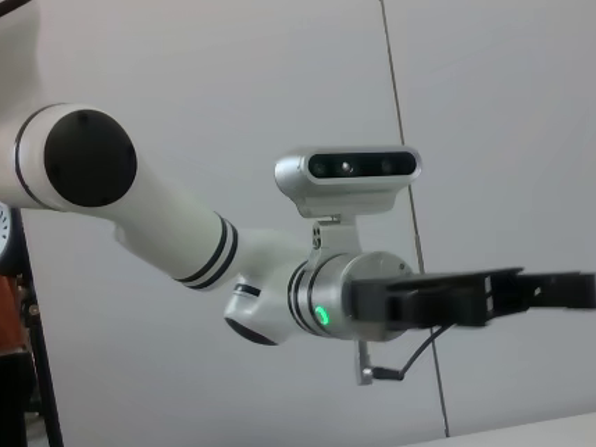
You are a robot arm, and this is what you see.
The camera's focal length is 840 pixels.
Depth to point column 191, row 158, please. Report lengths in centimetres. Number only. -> 87.8
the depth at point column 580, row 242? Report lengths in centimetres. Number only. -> 88.5
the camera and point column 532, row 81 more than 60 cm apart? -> Yes.
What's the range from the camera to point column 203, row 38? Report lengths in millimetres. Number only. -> 873
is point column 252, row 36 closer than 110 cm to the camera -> Yes.
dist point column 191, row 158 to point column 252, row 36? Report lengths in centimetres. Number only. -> 14.0
